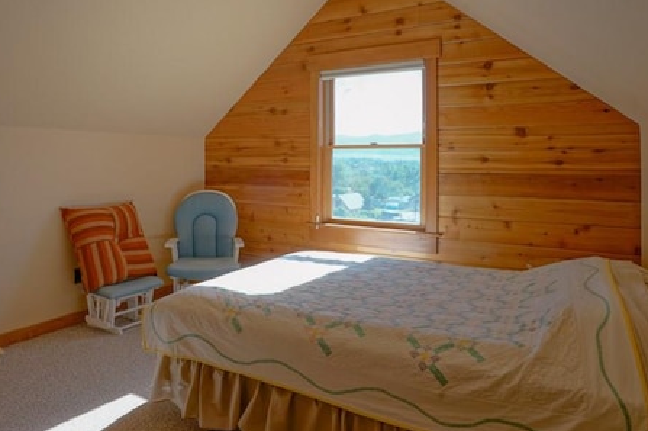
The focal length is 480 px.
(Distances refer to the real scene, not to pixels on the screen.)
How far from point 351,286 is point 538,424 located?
3.62ft

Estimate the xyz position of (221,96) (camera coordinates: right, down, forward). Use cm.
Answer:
(-94, -108, 423)

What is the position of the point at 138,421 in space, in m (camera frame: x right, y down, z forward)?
(-0.91, 1.00, 2.30)

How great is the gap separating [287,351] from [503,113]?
2363 millimetres

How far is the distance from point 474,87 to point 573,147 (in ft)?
2.43

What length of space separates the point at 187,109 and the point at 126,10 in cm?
137

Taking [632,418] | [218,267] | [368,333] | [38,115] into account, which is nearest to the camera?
[632,418]

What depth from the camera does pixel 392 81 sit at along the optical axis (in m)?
3.83

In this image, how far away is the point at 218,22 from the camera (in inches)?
134

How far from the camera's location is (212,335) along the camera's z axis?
83.4 inches

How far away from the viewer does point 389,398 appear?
176cm

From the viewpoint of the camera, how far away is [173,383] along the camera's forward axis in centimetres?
228

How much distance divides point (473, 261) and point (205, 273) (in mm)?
1994

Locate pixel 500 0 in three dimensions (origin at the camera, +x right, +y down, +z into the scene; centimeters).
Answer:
(89, -109, 248)

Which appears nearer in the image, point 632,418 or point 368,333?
point 632,418

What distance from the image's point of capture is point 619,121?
10.2ft

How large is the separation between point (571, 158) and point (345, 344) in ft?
7.30

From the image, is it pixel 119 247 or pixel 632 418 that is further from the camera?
pixel 119 247

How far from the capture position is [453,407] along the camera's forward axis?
1.65 m

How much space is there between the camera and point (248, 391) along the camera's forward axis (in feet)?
6.85

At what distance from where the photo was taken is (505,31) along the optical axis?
3.14m

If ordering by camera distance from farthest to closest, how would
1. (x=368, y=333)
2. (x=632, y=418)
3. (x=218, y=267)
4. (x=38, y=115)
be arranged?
1. (x=218, y=267)
2. (x=38, y=115)
3. (x=368, y=333)
4. (x=632, y=418)
